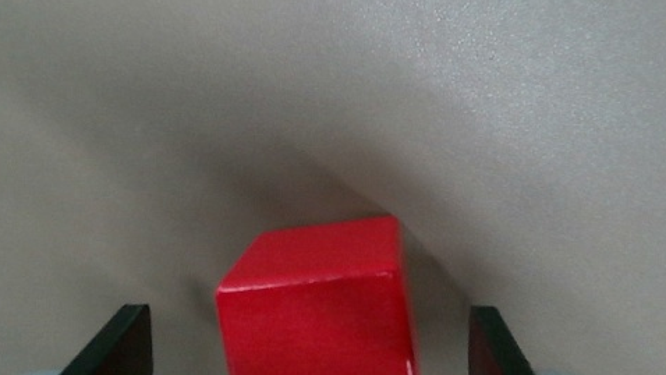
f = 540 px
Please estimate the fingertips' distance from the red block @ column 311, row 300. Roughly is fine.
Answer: 31 mm
